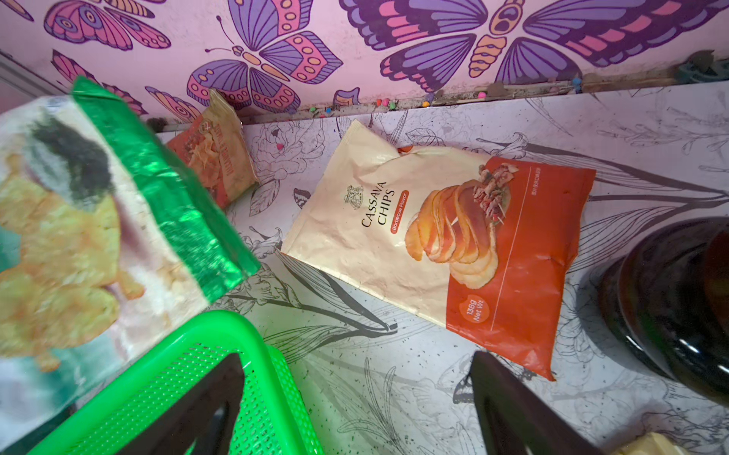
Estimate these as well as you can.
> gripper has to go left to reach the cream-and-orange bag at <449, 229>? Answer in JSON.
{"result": false}
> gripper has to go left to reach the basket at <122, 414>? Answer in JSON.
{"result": true}
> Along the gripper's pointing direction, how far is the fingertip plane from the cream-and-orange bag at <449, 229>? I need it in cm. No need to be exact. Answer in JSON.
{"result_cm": 19}
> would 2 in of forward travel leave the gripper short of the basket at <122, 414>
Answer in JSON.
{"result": true}
